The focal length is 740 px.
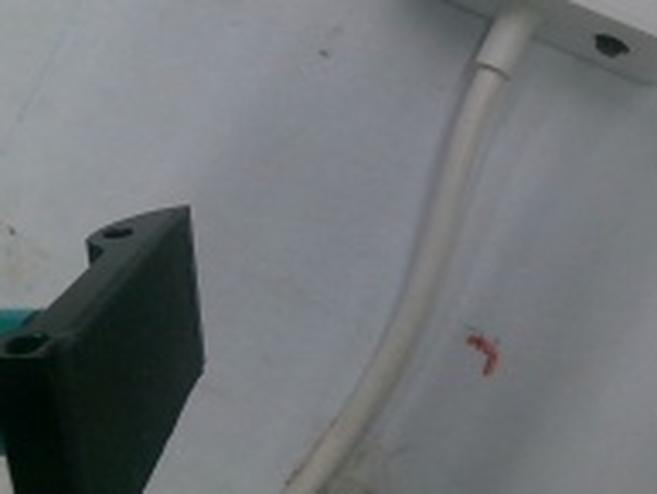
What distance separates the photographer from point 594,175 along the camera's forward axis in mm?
188

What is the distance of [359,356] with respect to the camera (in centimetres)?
19.7

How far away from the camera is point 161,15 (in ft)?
0.719

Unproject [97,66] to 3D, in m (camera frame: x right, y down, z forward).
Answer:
(-0.067, -0.053, 0.222)

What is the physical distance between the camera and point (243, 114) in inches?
8.29

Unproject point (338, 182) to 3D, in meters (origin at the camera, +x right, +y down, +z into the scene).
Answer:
(0.003, -0.018, 0.203)

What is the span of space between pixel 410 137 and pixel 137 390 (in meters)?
0.127

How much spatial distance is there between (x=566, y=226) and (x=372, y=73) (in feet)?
0.221

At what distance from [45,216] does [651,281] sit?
0.169 meters

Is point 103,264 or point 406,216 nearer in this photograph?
point 103,264

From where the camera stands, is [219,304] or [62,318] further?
[219,304]

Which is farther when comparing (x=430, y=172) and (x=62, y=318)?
(x=430, y=172)

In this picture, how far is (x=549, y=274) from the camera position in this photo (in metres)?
0.188

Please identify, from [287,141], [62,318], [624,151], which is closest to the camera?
[62,318]

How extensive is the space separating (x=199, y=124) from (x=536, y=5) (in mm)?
97

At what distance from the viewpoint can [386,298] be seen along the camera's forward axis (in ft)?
0.646

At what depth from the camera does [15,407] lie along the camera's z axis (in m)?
0.074

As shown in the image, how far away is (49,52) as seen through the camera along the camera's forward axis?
0.740ft

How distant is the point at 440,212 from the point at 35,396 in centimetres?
13.4

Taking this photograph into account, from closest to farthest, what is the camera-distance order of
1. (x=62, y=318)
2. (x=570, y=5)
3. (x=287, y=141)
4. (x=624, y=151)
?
1. (x=62, y=318)
2. (x=570, y=5)
3. (x=624, y=151)
4. (x=287, y=141)

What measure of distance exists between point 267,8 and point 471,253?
91mm

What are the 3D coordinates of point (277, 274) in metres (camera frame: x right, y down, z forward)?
(-0.013, 0.007, 0.204)

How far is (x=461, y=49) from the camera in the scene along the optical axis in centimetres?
19.9
